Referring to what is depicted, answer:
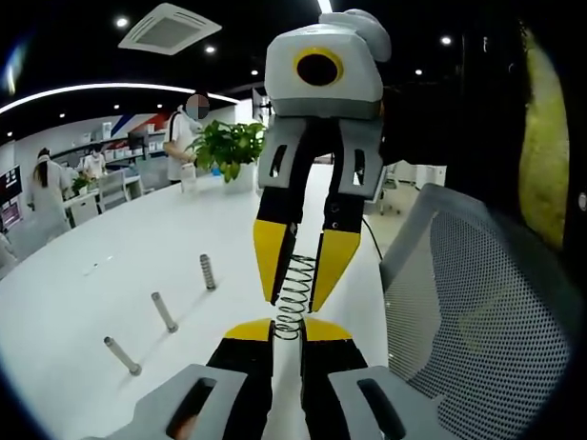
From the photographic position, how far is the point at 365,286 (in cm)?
28.0

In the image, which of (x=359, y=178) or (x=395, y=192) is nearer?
(x=359, y=178)

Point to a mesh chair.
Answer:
(476, 305)

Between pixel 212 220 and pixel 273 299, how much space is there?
1.615 feet

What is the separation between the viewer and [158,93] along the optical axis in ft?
12.083

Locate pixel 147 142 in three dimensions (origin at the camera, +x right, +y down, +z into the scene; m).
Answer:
(-2.830, -1.541, 2.954)

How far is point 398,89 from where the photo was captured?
0.166 metres

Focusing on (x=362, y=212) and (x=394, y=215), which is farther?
(x=394, y=215)

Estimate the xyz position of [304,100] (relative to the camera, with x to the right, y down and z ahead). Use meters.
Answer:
(0.007, -0.079, 0.117)

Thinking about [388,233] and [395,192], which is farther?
[395,192]

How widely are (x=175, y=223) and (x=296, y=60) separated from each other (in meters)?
0.583

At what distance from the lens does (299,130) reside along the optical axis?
0.132m

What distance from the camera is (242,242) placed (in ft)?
1.386

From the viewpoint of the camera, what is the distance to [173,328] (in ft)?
0.631

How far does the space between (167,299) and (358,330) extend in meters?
0.271

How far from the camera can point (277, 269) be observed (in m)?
0.111

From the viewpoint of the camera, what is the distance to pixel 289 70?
9.5 centimetres

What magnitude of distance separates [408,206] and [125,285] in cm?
377.0

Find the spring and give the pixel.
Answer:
(293,296)
